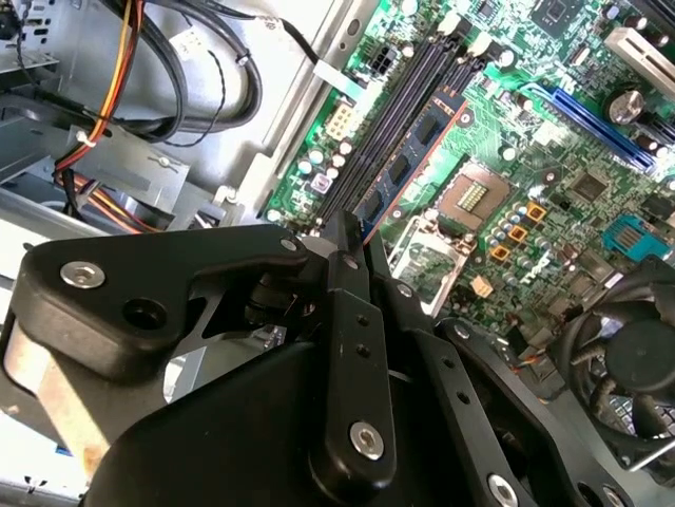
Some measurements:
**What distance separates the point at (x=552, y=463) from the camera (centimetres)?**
8.3cm

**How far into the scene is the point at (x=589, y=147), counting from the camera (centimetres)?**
27.0cm

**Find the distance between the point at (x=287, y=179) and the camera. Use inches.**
10.8in

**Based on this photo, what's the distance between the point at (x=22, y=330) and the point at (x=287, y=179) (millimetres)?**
217mm

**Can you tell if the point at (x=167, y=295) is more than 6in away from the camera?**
no

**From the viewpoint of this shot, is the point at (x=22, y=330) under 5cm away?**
no

